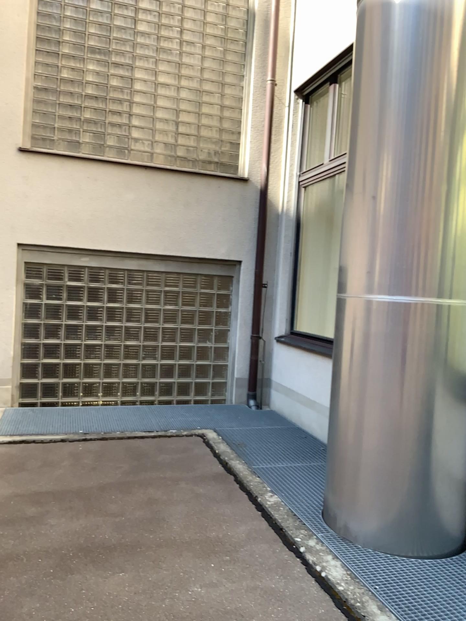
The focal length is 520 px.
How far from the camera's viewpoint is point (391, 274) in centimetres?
270

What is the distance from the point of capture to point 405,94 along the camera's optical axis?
2660 millimetres

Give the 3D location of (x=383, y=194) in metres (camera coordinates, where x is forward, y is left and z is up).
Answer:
(2.70, -0.77, 0.59)

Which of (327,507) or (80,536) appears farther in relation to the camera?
(327,507)

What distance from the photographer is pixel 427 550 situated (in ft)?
8.79

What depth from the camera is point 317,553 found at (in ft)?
8.69

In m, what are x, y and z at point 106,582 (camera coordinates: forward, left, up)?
(2.38, 0.58, -1.25)

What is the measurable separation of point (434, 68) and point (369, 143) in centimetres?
46

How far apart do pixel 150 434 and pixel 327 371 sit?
1741mm

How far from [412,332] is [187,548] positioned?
1612mm

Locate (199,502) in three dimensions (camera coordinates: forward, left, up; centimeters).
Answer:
(327, 22, -121)

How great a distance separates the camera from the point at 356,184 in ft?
9.35

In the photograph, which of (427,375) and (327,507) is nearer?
(427,375)

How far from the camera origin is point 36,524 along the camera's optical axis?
2904mm

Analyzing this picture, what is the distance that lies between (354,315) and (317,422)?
236cm

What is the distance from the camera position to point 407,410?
2666 mm

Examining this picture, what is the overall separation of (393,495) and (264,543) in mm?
726

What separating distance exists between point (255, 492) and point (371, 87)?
2.54m

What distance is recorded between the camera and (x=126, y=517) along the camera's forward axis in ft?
9.96

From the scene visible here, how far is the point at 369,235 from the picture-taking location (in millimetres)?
2764
